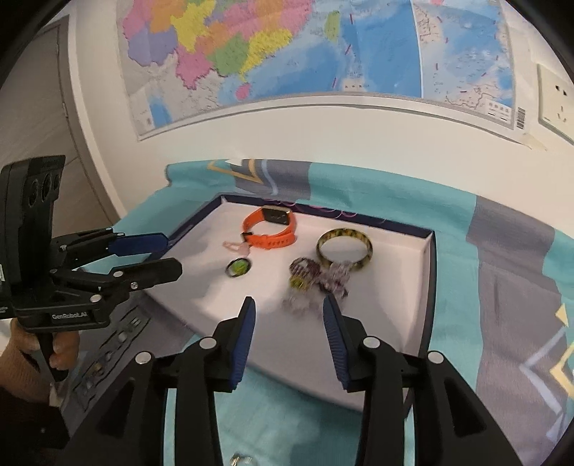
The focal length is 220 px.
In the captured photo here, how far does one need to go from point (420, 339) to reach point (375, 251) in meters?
0.114

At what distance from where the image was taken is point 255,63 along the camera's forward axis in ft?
0.831

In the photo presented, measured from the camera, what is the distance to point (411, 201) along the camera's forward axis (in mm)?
262

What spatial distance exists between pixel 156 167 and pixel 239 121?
428 millimetres

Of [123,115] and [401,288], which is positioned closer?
[401,288]

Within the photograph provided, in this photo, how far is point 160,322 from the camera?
19.8cm

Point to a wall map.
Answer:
(287,47)

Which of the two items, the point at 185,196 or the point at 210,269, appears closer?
the point at 210,269

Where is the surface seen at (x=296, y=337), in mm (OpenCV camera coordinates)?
(7, 74, 172)

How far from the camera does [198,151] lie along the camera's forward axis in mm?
452

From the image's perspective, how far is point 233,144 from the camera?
0.389m

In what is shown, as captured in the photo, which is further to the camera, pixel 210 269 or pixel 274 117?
pixel 274 117

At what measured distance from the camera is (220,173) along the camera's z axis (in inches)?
16.80

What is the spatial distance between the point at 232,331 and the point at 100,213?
4.911 ft

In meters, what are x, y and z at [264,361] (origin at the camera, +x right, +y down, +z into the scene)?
(-0.019, 0.091, 0.159)

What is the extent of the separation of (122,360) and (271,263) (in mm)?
205

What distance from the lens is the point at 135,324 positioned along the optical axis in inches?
7.75

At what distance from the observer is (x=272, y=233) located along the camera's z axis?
0.275 m

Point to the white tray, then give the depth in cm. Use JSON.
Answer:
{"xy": [391, 305], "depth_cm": 17.8}
